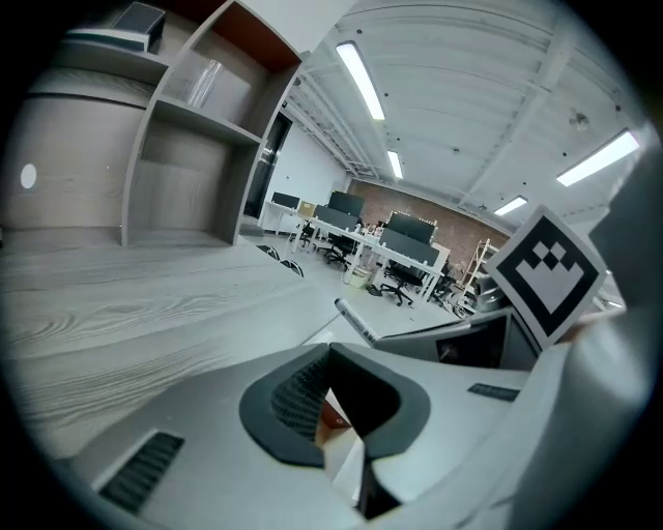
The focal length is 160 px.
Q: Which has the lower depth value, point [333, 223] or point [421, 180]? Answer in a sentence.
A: It looks like point [333, 223] is nearer.
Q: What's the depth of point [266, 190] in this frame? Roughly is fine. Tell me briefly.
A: 3.1 m from the camera.
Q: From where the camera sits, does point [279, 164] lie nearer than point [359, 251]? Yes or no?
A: no
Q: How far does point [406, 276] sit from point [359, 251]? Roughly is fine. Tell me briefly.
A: Best guess: 0.9 m.
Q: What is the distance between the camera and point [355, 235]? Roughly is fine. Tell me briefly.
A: Looks like 2.3 m.
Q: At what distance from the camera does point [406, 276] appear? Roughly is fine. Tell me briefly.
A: Approximately 2.4 m.
